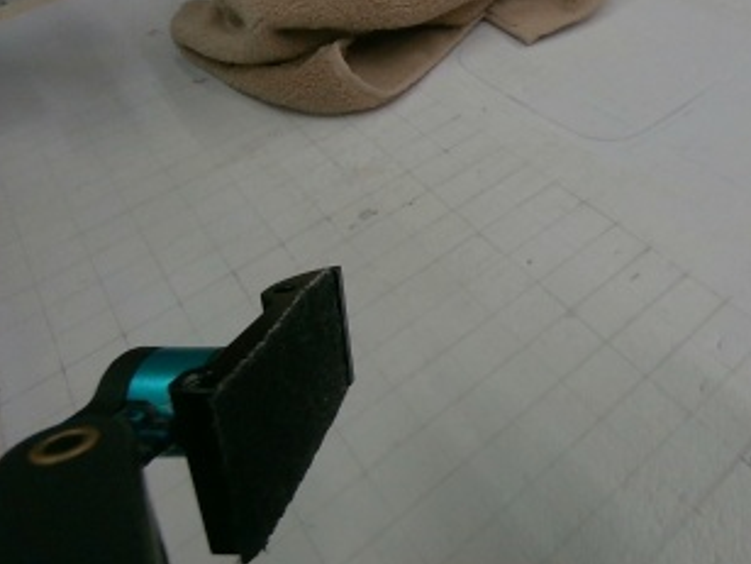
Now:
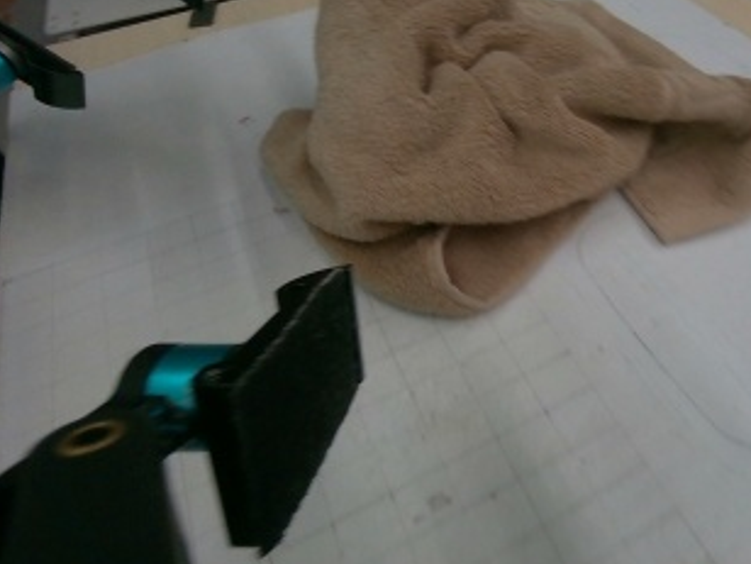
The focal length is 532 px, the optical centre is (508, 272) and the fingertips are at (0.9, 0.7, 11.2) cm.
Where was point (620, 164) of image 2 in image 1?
out of view
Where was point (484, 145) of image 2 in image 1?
out of view
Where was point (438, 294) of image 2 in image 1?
[344, 87]
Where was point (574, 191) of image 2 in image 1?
out of view
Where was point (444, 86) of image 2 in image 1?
out of view
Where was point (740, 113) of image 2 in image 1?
out of view
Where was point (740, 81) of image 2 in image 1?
out of view
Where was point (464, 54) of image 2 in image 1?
out of view
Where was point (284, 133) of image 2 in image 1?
[190, 10]
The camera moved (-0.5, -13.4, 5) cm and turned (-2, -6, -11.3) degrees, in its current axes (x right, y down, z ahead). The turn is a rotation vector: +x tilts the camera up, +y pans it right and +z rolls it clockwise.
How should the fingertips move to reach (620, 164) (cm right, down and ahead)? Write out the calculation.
Match in image 1: out of view, so can't triangulate
Depth ≈ 26.6 cm
Right of the camera = (x - centre x) · depth / focal length = (620 - 508) · 26.6 / 532 = 5.6 cm
Down from the camera = (y - centre y) · depth / focal length = (164 - 272) · 26.6 / 532 = -5.4 cm
From the fingertips = (right, down, depth) - fingertips = (5.6, -5.4, 26.6) - (0.9, 0.7, 11.2) = (4.7, -6.1, 15.4) cm
Is that point where the fingertips would close? no
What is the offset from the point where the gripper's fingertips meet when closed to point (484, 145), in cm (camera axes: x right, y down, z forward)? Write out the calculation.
Match in image 1: out of view, so can't triangulate
Depth ≈ 24.3 cm
Right of the camera = (x - centre x) · depth / focal length = (484 - 508) · 24.3 / 532 = -1.1 cm
Down from the camera = (y - centre y) · depth / focal length = (145 - 272) · 24.3 / 532 = -5.8 cm
From the fingertips = (right, down, depth) - fingertips = (-1.1, -5.8, 24.3) - (0.9, 0.7, 11.2) = (-2.0, -6.5, 13.1) cm
Is that point where the fingertips would close? no
